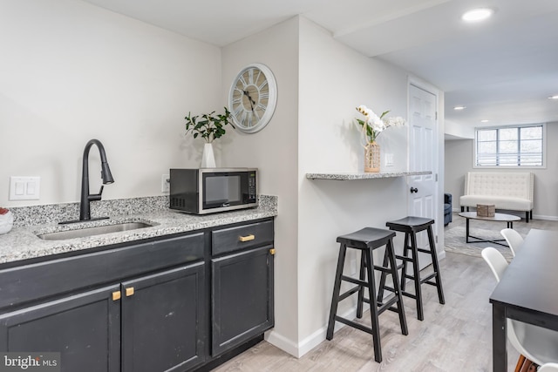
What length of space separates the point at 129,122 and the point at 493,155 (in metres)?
8.86

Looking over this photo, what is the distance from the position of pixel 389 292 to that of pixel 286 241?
144 cm

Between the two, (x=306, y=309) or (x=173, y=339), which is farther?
(x=306, y=309)

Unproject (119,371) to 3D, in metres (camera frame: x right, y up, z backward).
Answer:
(-0.72, -0.85, -1.49)

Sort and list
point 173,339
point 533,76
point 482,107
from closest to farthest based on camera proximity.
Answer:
point 173,339, point 533,76, point 482,107

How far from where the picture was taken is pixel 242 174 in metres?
2.19

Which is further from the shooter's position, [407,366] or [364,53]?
[364,53]

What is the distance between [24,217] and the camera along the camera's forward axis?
5.52 ft

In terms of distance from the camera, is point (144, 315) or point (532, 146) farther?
point (532, 146)

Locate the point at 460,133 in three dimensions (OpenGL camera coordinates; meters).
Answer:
(4.15, 1.19, -7.46)

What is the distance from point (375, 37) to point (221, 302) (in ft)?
6.62

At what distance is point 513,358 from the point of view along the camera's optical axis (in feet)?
6.57

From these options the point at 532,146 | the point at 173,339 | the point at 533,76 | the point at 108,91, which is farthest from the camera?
the point at 532,146

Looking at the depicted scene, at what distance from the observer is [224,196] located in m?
2.11

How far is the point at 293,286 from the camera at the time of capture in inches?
82.6

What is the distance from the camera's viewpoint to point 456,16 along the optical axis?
194 centimetres

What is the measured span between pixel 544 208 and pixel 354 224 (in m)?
7.36

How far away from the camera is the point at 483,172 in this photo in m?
8.21

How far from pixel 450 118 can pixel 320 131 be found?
5640 millimetres

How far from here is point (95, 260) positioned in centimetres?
139

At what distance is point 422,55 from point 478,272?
252 centimetres

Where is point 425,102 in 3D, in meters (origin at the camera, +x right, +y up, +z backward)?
(1.62, 0.93, -3.63)

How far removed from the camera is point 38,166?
1746mm
